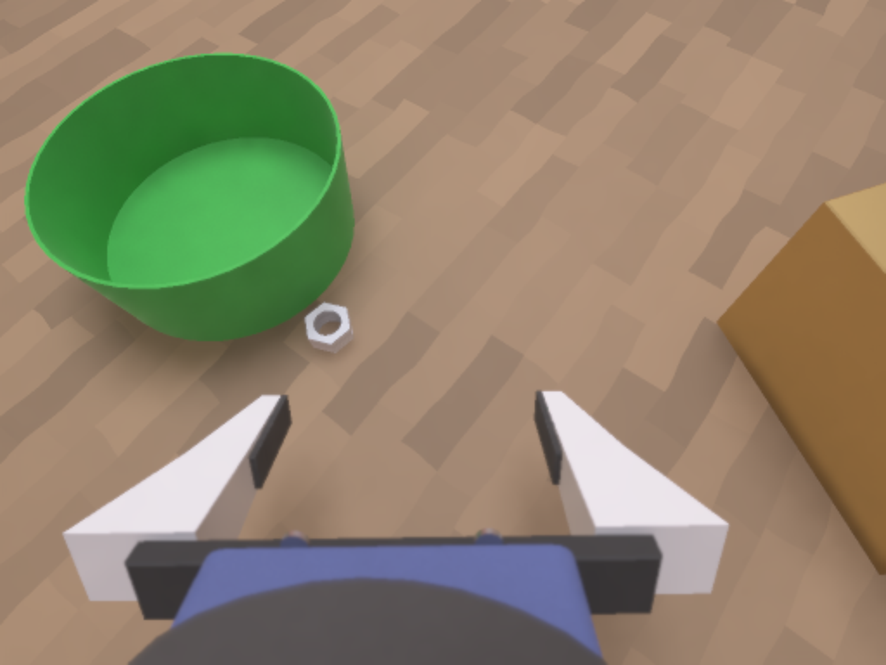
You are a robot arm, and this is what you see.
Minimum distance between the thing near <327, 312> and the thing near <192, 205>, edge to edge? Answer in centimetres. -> 0.8
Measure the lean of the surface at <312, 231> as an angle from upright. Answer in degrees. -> 5
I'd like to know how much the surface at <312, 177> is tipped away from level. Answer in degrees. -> 0
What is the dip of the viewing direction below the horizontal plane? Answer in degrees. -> 63
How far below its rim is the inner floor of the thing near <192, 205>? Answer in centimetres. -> 4.0
